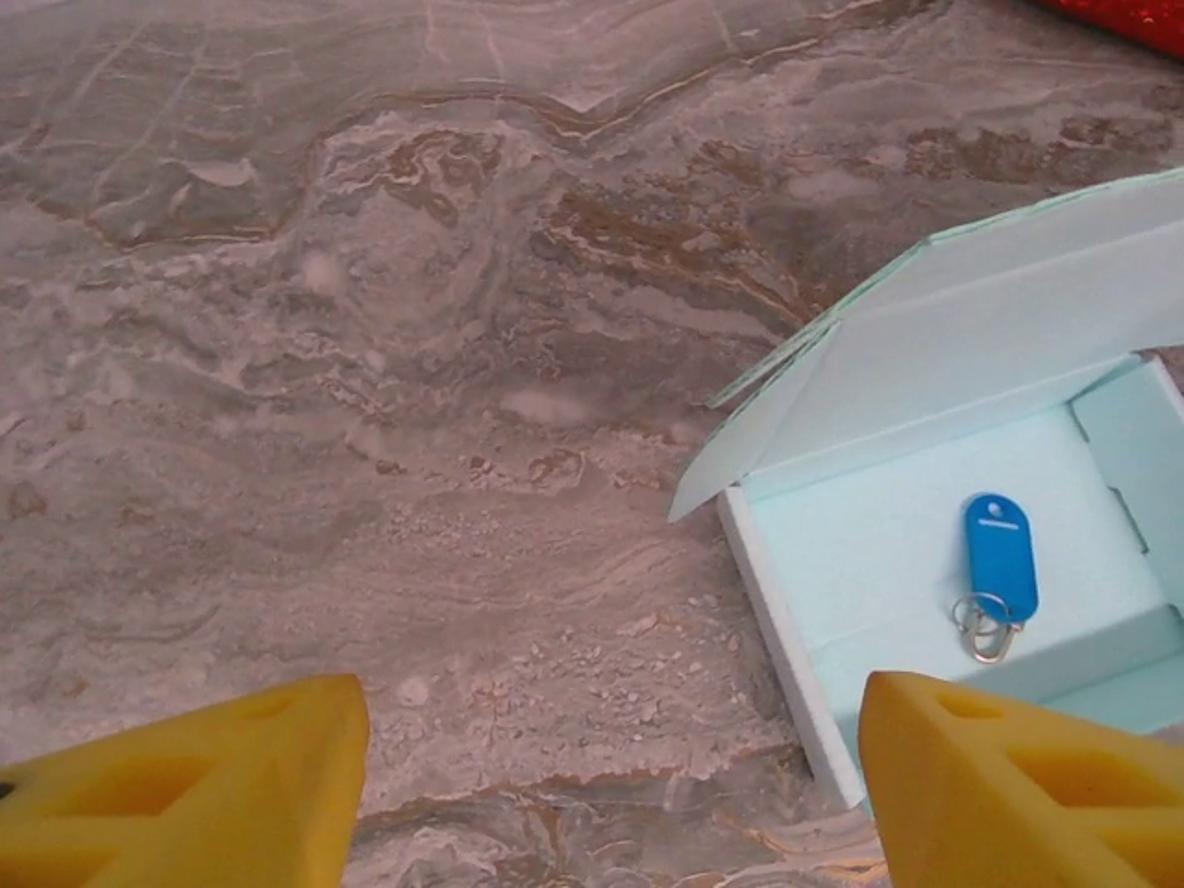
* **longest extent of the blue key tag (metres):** 0.06
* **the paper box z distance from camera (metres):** 0.20
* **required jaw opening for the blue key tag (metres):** 0.02
